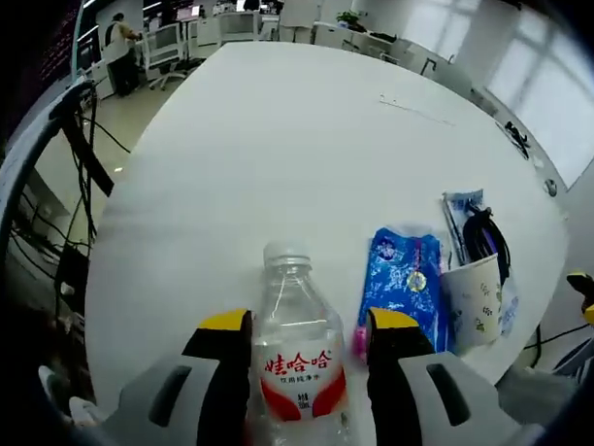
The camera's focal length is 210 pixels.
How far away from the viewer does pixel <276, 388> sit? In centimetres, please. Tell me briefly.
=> I'd say 8 centimetres.
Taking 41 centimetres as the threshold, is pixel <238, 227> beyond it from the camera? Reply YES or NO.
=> NO.
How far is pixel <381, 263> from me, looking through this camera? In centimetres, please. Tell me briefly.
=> About 17 centimetres from the camera.
